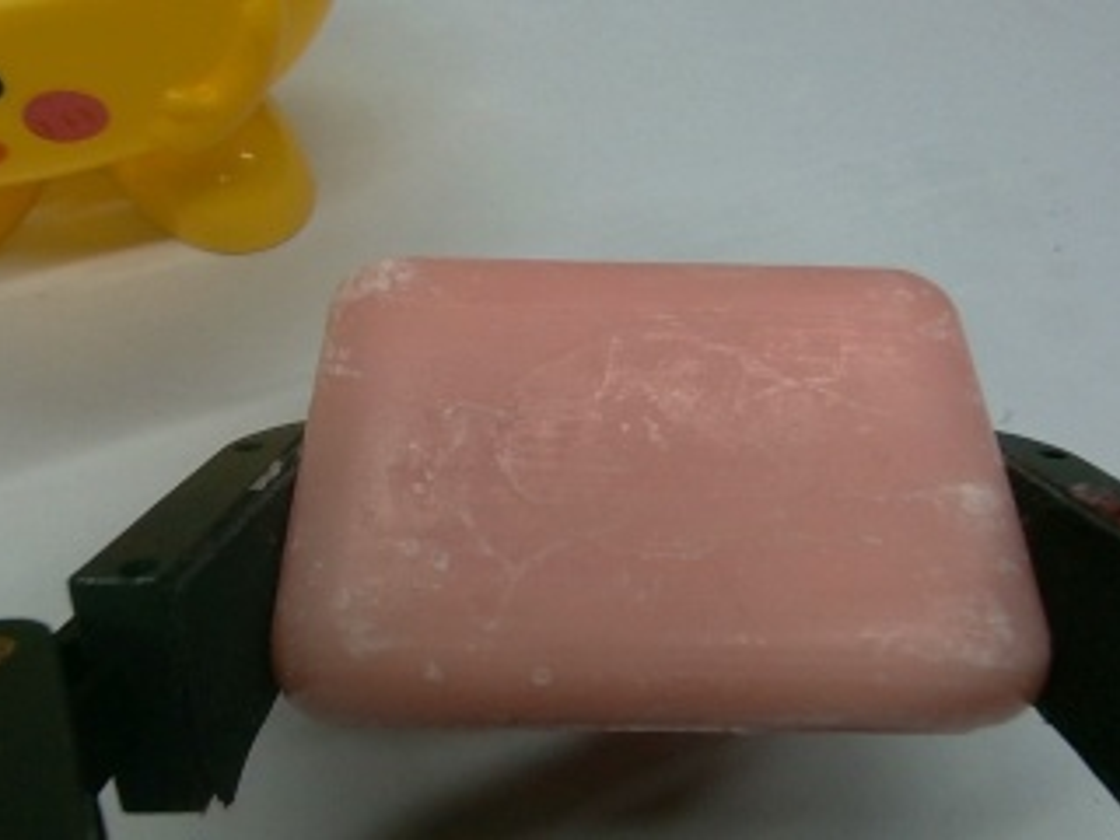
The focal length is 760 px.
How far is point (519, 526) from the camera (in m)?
0.07
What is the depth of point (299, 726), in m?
0.10
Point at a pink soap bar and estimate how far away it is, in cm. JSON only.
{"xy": [656, 516], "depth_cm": 7.3}
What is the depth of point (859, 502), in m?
0.07
